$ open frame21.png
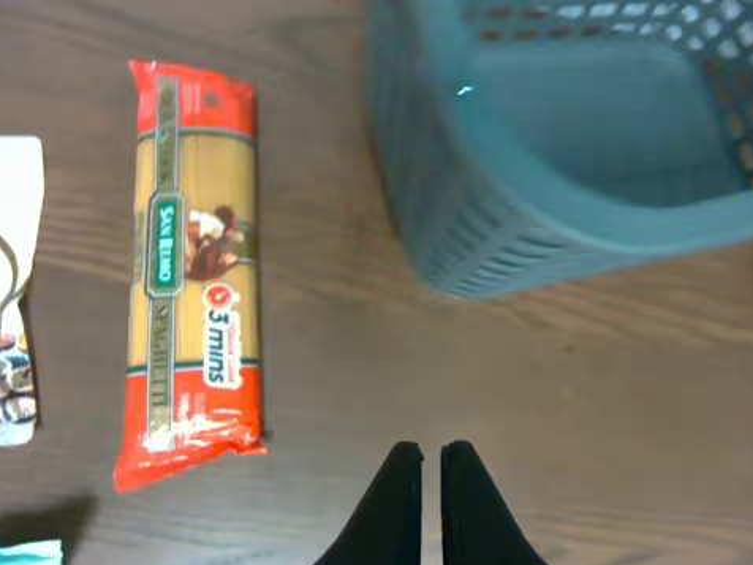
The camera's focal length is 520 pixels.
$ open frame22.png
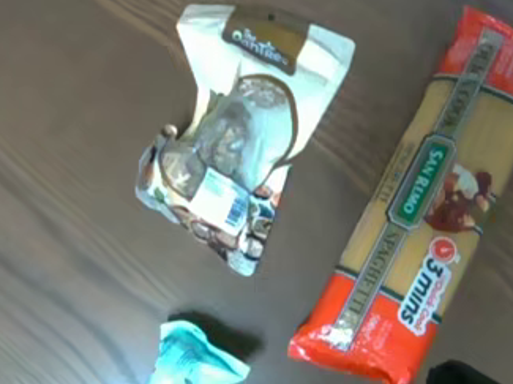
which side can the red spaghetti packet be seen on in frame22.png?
Right.
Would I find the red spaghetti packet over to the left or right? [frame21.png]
Left.
